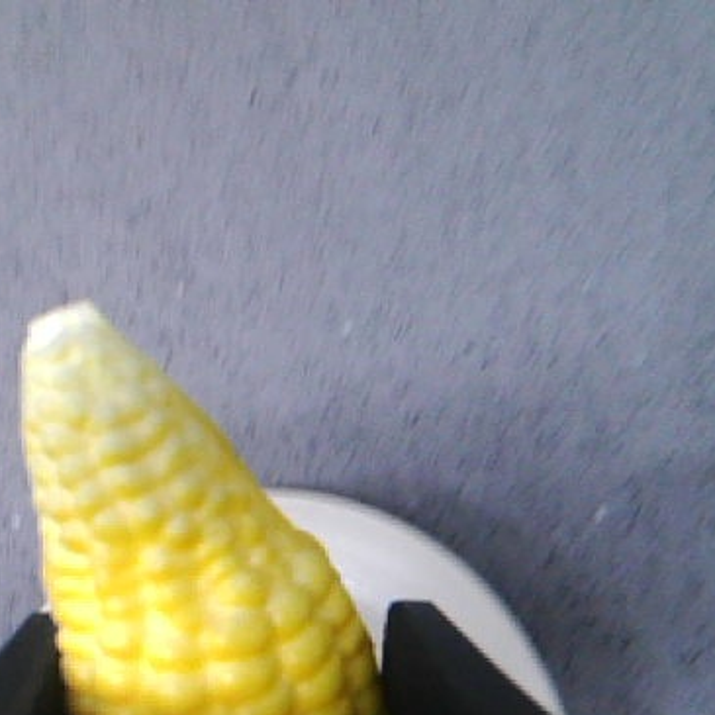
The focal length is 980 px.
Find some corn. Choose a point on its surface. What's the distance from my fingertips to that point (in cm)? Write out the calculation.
Where the fingertips would meet: pixel (229, 673), depth ≈ 12.0 cm
Corn: pixel (218, 651), depth ≈ 9.9 cm
Forward = object depth − fingertip depth = 9.9 − 12.0 = -2.1 cm
Right of the fingertips ≈ -0.1 cm
Down from the fingertips ≈ -0.8 cm
Total distance = √(forward² + right² + down²) = √((-2.1)² + (-0.1)² + (-0.8)²) = 2.2 cm
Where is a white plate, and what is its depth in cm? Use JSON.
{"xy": [388, 559], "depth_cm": 33.6}
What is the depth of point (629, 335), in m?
0.37
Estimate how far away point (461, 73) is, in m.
0.42
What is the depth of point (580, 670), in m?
0.33
